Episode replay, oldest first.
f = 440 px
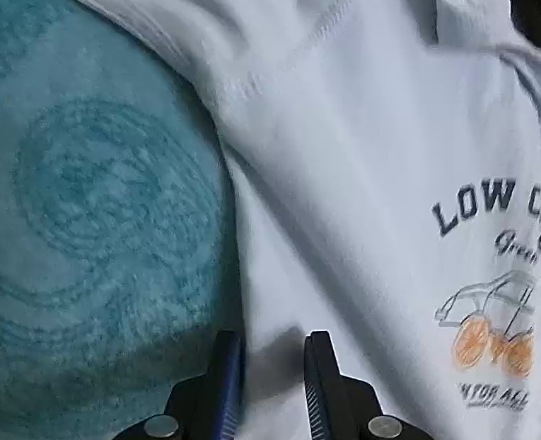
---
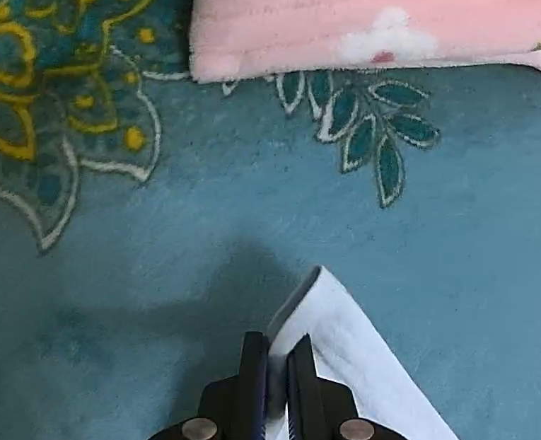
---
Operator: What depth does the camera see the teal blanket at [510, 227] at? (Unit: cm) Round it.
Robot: 16 centimetres
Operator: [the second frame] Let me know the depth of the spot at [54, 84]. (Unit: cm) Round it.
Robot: 13 centimetres
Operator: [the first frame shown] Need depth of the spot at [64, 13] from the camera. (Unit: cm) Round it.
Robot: 9 centimetres
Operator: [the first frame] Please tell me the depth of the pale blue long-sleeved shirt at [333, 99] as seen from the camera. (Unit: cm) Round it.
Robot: 12 centimetres
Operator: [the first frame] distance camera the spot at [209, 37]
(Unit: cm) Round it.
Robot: 10 centimetres
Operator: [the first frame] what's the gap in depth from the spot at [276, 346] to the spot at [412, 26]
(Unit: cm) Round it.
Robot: 3 centimetres
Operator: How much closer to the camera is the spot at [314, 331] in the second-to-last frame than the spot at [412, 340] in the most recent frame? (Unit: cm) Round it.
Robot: 3 centimetres
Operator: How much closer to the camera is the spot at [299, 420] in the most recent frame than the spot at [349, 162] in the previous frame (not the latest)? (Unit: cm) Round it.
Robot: 4 centimetres
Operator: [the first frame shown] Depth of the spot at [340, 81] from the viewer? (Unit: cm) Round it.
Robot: 12 centimetres
